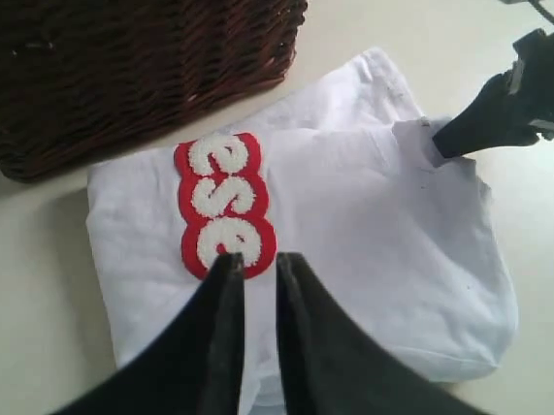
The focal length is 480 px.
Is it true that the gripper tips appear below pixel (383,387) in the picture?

no

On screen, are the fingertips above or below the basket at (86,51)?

below

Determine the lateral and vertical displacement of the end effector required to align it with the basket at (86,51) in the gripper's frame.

106 mm left, then 31 mm up

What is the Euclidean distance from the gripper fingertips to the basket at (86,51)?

229 mm

